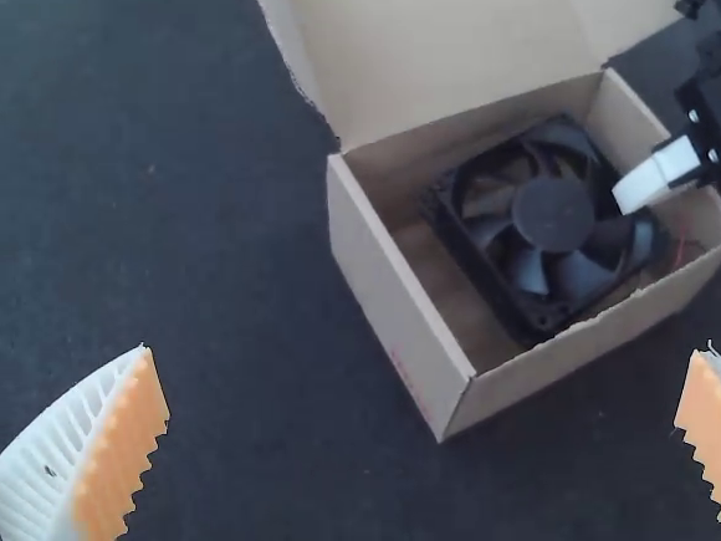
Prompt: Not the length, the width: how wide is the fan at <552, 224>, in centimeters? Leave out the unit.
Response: 9.6

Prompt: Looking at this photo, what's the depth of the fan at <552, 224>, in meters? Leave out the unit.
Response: 0.324

